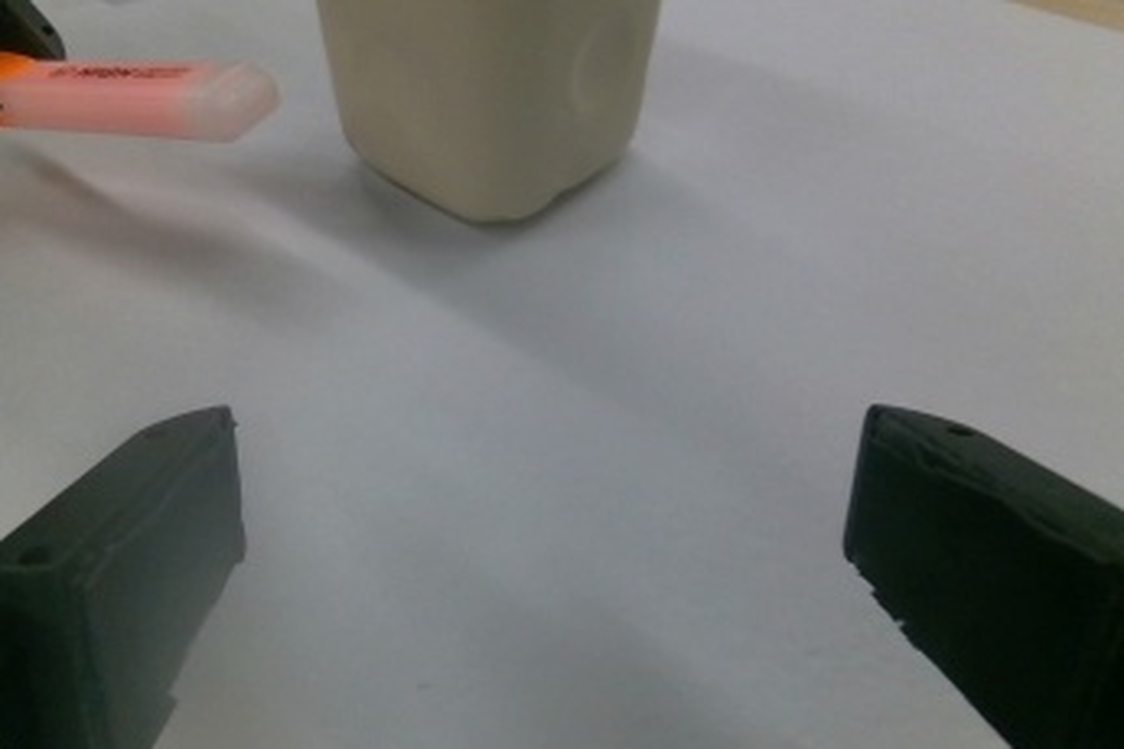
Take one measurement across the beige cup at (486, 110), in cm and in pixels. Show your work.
Actual size ≈ 9.2 cm
Opposite edges: (340, 110), (636, 110)
Apparent size = 636 - 340 = 296 px
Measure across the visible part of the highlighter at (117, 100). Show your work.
Actual size ≈ 1.9 cm
Opposite edges: (116, 132), (119, 63)
Apparent size = √((119 - 116)² + (132 - 63)²) = 69 px
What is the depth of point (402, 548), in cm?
15.2
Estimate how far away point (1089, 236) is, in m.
0.217
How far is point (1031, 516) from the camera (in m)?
0.068
